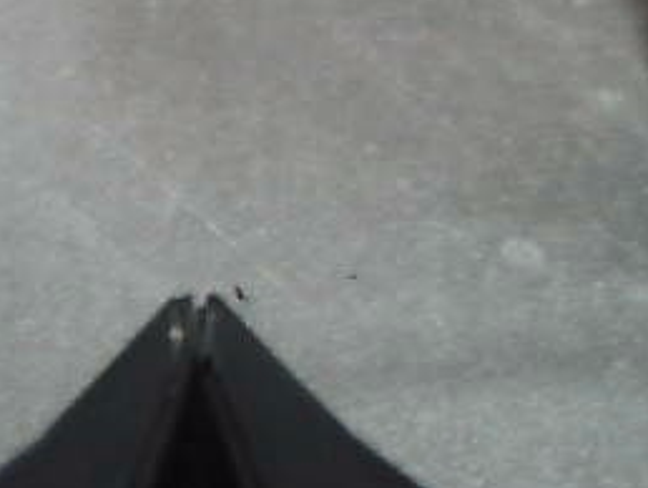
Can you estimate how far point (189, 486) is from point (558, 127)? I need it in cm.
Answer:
23.6 centimeters
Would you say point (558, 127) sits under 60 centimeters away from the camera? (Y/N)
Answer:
Y
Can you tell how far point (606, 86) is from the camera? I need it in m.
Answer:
0.348 meters
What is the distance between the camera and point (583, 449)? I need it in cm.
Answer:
25.2 centimeters
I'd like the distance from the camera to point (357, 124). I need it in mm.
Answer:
329 millimeters
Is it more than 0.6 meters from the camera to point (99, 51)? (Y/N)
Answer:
N
